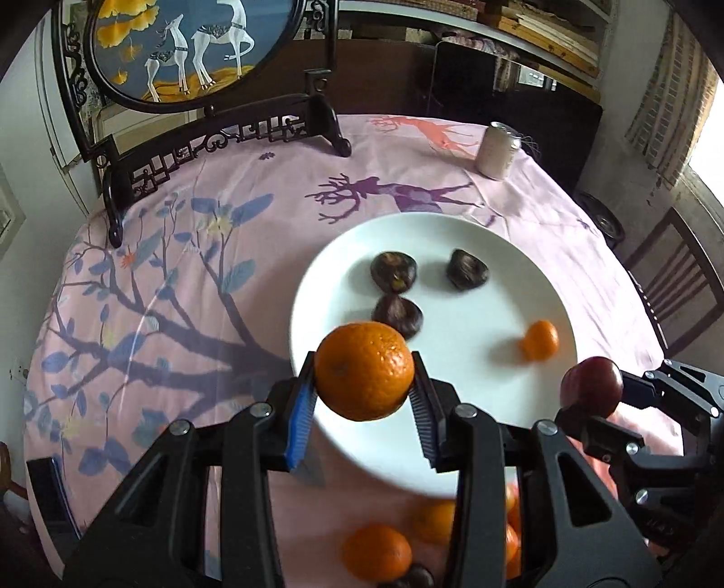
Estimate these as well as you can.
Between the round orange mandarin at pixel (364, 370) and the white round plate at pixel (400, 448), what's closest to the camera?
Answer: The round orange mandarin
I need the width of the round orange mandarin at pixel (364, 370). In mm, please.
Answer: Around 37 mm
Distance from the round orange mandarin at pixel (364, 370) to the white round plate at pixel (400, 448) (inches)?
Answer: Around 4.5 in
